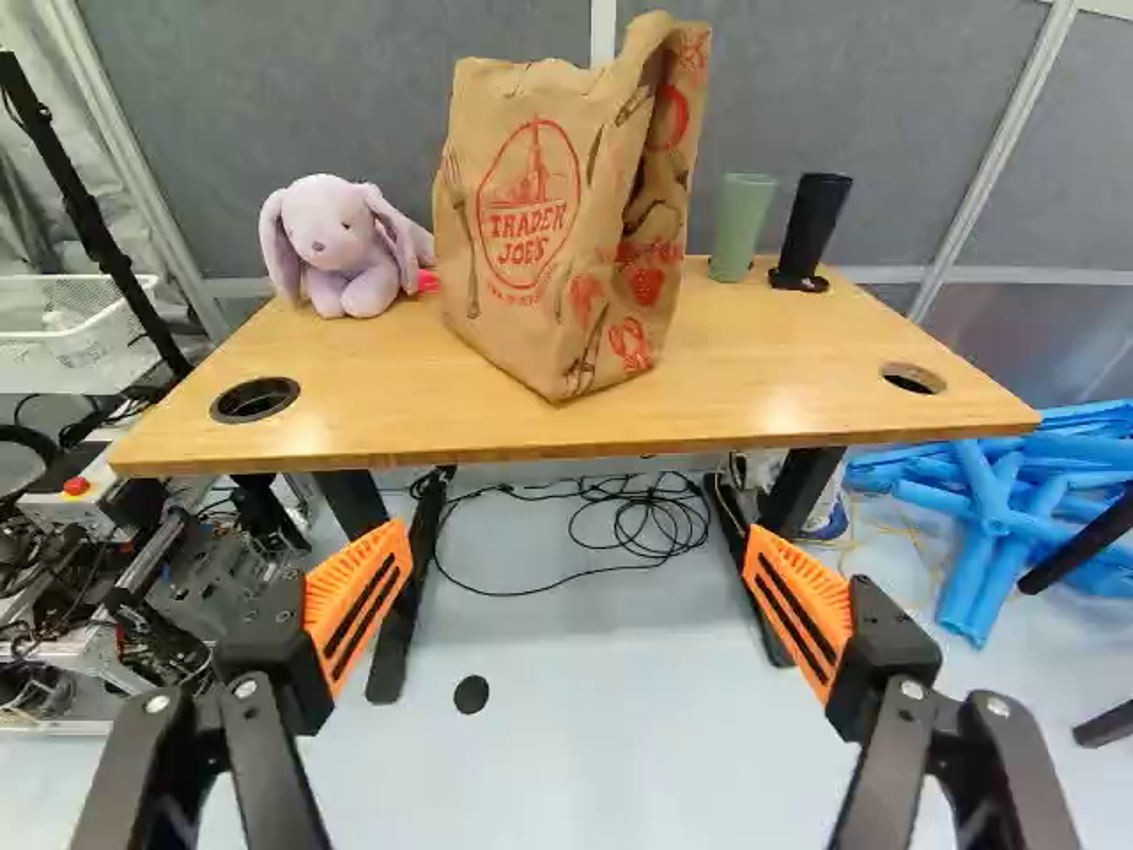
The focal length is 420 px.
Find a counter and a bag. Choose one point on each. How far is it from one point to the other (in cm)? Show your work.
Counter: pixel (779, 392), depth ≈ 53.3 cm
Bag: pixel (562, 229), depth ≈ 46.1 cm
Difference in the image plane ≈ 31.9 cm
Depth difference = 53.3 - 46.1 = 7.2 cm
Straight-line distance = √(difference in the image plane² + depth difference²) = √(31.9² + 7.2²) = 32.7 cm
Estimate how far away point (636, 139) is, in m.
0.37
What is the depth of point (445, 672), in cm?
92.4
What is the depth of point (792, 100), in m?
0.79
